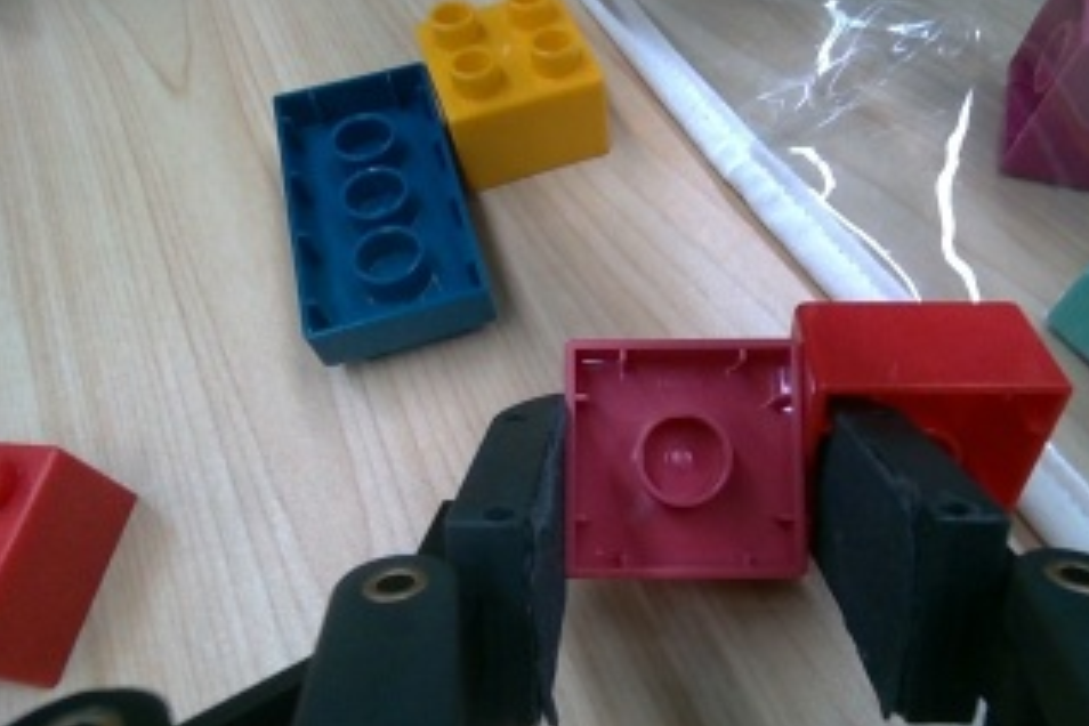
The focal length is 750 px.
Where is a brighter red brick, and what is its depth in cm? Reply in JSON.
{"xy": [933, 381], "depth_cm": 8.5}
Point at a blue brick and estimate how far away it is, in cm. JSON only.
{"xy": [381, 207], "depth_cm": 14.4}
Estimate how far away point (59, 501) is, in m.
0.108
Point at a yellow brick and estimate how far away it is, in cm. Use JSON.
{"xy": [515, 80], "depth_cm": 14.5}
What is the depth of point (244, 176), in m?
0.161
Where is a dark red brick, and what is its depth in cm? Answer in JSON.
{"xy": [686, 457], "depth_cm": 9.4}
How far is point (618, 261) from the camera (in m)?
0.146
